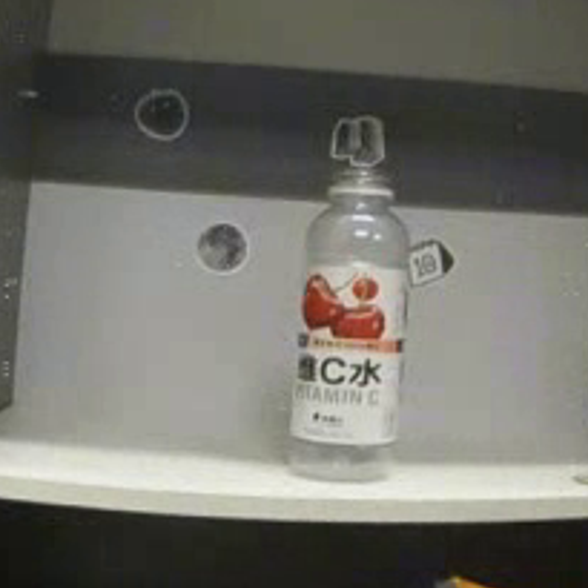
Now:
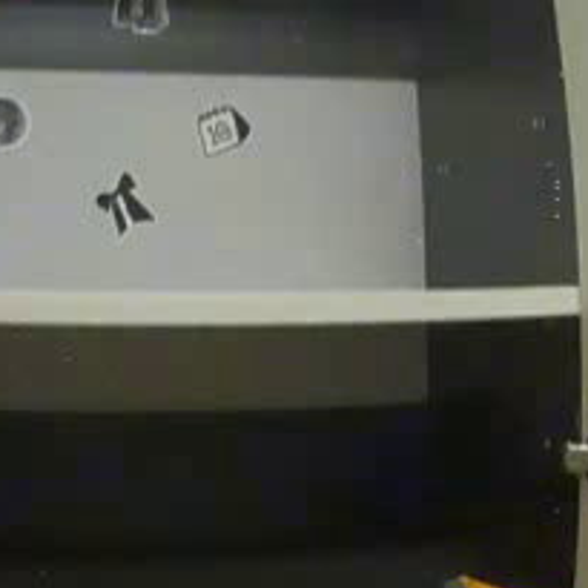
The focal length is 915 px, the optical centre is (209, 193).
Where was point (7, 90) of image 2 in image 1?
[227, 215]
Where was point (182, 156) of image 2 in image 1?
[389, 288]
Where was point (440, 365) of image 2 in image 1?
out of view
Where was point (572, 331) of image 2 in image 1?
out of view
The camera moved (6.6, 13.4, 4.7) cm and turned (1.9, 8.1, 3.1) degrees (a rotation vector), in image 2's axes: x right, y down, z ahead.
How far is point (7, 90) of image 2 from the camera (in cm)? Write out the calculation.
Match in image 1: (227, 215)
Lens distortion: too large to triangulate
Depth by eye ~ 66.9 cm
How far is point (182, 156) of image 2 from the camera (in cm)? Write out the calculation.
Match in image 1: (389, 288)
Lens distortion: too large to triangulate
Depth by eye ~ 68.3 cm
